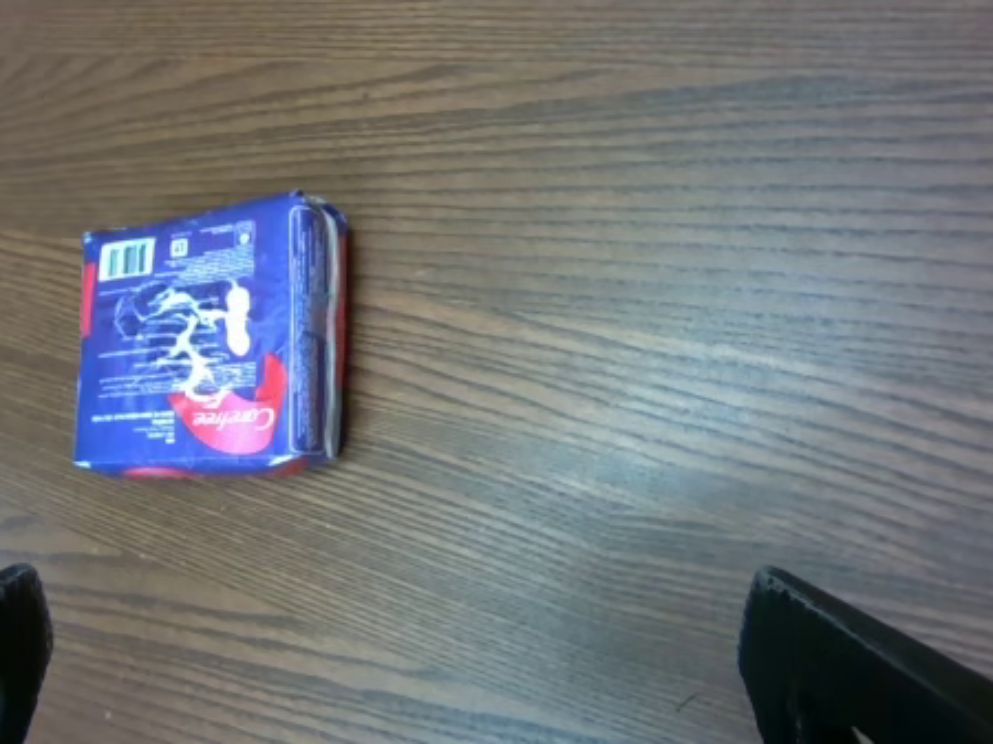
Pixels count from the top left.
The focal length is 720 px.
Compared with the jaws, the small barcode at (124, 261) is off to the left.
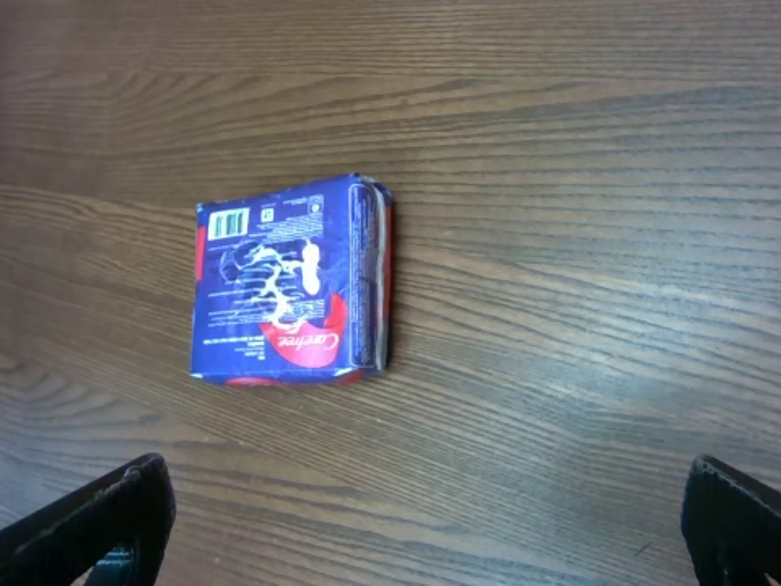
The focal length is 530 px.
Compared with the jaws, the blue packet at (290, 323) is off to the left.
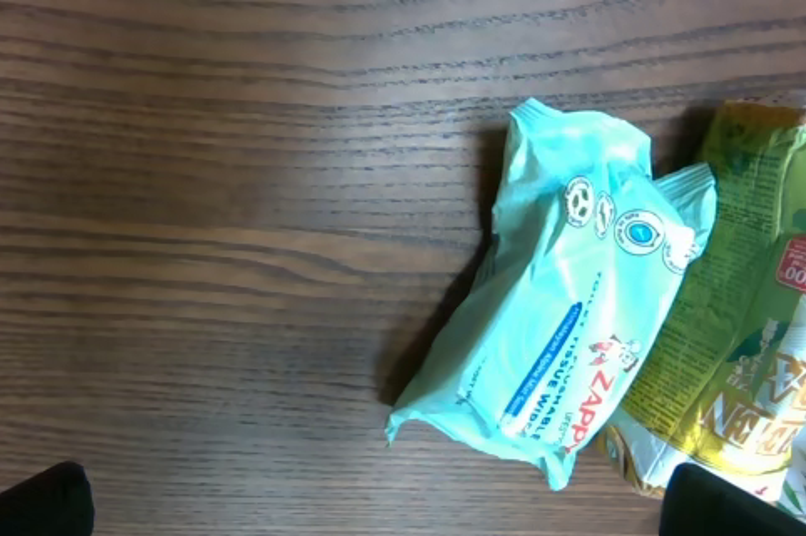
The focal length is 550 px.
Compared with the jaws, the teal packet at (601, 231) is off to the right.
